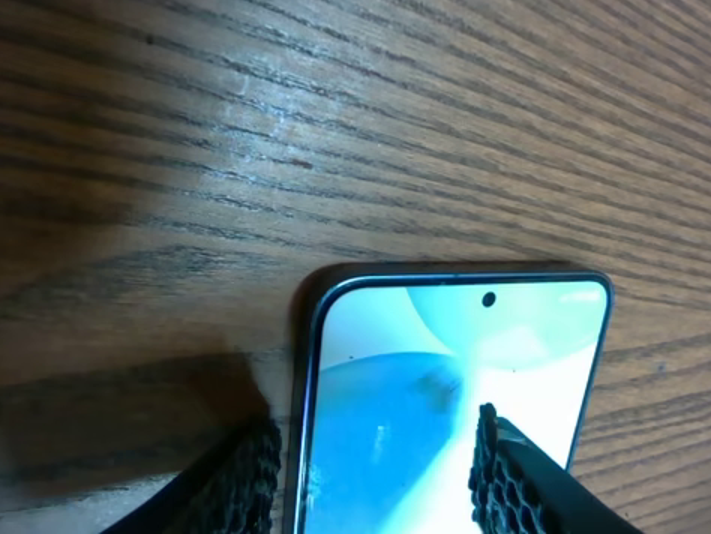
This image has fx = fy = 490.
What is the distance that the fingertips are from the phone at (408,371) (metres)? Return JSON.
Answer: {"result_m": 0.014}
